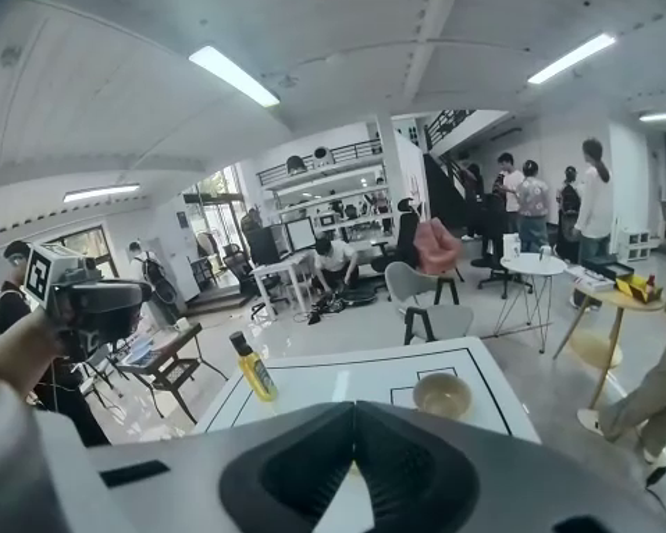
For this image, determine the depth of point 210,415. Measure in feet.
Answer:
The distance from the camera to point 210,415 is 1.5 feet.
How far away does the yellow bottle at 255,369 sit from the point where this was shot (feet)?
Answer:
Looking through the camera, the yellow bottle at 255,369 is about 1.5 feet away.
Is point 184,279 less than 40 feet away from where the picture was taken? (Y/N)
Answer:
Y
Which is closer: point 401,256, the round wooden bowl at 441,395?
Answer:
Point 401,256 and the round wooden bowl at 441,395 differ in depth, and the closer of them is the round wooden bowl at 441,395.
